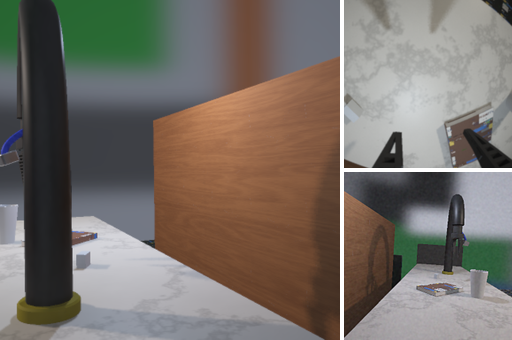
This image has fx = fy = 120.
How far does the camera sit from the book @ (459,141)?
10.8 inches

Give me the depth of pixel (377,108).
9.0 inches

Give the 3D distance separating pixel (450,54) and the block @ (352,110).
8.4 inches

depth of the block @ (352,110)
7.6 inches

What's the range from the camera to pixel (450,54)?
9.0 inches

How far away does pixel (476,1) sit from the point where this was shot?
8.2 inches

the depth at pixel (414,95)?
9.3 inches

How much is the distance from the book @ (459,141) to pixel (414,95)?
6.5 inches

